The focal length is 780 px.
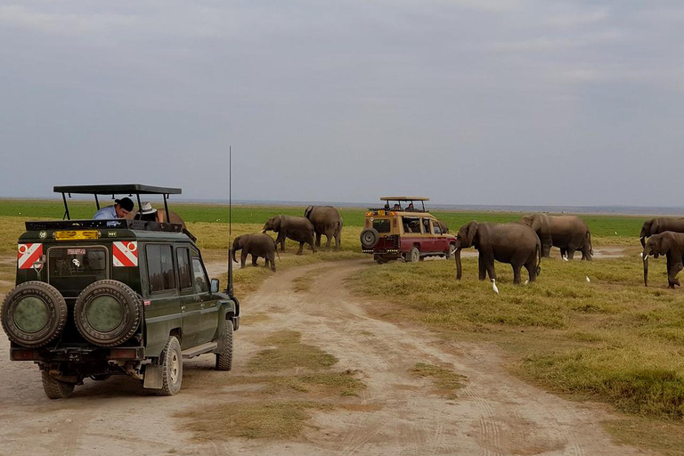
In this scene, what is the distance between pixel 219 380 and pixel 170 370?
5.15 ft

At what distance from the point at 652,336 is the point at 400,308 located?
6856 millimetres

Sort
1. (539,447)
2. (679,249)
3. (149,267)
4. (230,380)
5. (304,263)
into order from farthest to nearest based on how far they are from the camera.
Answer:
(304,263), (679,249), (230,380), (149,267), (539,447)

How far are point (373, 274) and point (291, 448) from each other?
18.7 m

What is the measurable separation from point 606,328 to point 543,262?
46.0 feet

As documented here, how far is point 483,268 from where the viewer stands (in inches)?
943

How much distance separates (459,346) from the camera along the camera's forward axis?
1556 centimetres

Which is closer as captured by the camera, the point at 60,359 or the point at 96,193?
the point at 60,359

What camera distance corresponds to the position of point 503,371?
42.8 feet

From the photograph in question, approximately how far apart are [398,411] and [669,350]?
6573 mm

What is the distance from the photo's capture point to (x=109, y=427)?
29.0 feet

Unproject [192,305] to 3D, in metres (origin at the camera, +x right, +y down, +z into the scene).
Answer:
(-2.17, 1.12, 11.43)

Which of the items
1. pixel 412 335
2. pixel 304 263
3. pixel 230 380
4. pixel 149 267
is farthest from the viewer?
pixel 304 263

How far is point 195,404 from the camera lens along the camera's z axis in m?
10.1

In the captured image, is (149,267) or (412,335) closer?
(149,267)

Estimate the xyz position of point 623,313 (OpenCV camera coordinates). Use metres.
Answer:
(6.88, 2.08, 19.16)

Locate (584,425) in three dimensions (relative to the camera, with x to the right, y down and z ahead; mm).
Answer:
(2940, 2390, 9508)

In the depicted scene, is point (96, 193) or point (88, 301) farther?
point (96, 193)

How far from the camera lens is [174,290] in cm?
1088

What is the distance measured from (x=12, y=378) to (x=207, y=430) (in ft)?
16.0

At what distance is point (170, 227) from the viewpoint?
11.3 m

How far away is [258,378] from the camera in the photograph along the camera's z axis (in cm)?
1210

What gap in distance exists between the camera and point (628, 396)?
35.0 feet
